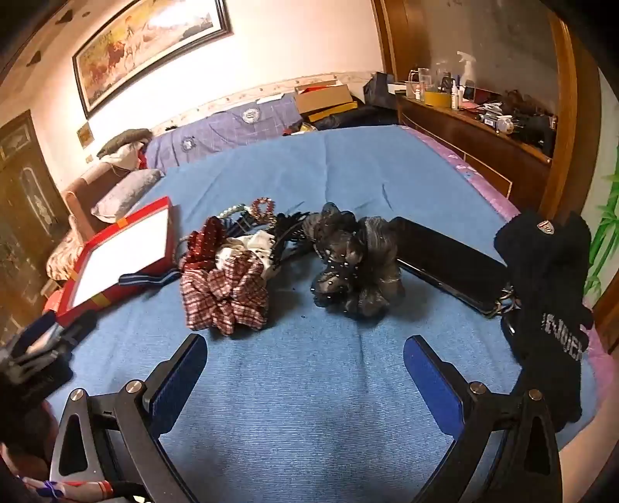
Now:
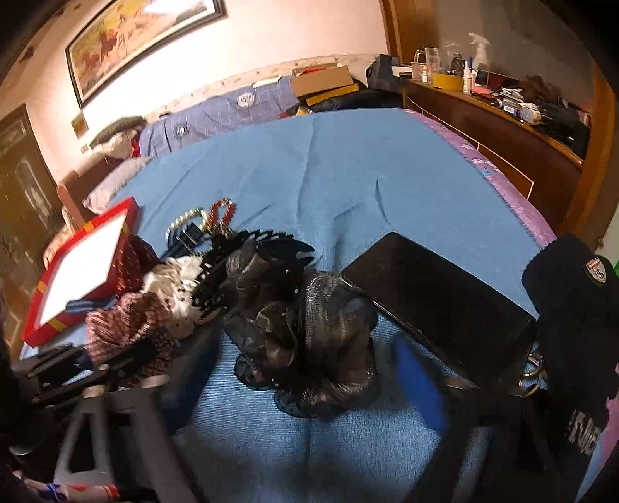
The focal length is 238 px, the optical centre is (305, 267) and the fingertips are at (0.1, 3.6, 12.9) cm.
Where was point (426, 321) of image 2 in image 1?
[434, 268]
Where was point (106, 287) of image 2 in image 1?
[162, 263]
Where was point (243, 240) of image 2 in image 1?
[301, 218]
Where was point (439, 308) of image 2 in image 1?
[440, 260]
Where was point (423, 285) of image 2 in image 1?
[426, 247]
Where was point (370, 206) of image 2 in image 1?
[380, 200]
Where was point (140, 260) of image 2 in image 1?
[216, 234]
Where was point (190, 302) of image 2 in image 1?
[269, 258]
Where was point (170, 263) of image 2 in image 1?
[231, 240]
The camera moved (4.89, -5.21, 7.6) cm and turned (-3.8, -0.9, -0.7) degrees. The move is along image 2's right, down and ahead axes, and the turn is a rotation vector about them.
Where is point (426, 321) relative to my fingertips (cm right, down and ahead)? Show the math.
Same point in image 1: (434, 268)
Lens distortion: too large to triangulate
Depth by eye ≈ 14.6 cm
Right of the camera ≈ 8.4 cm
Down from the camera ≈ 3.8 cm
From the fingertips = (right, down, depth) - fingertips = (8.4, 3.8, 14.6) - (0.1, 3.6, 12.9) = (8.3, 0.2, 1.7) cm
Is that point where the fingertips would close? no
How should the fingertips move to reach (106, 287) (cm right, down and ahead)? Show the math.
Same point in image 1: (162, 263)
Lens distortion: too large to triangulate
Depth by eye ≈ 21.4 cm
Right of the camera ≈ -24.4 cm
Down from the camera ≈ 2.5 cm
From the fingertips = (right, down, depth) - fingertips = (-24.4, 2.5, 21.4) - (0.1, 3.6, 12.9) = (-24.5, -1.1, 8.5) cm
Is that point where the fingertips would close? no
